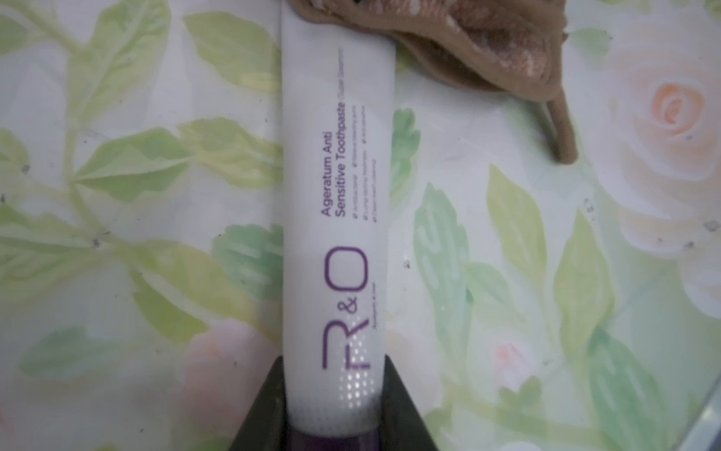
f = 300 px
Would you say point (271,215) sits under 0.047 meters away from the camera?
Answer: No
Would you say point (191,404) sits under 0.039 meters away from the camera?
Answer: No
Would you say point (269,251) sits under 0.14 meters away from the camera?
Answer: Yes
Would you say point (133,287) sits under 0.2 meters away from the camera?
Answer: Yes
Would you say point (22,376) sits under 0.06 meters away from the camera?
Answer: No
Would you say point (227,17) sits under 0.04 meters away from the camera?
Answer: No
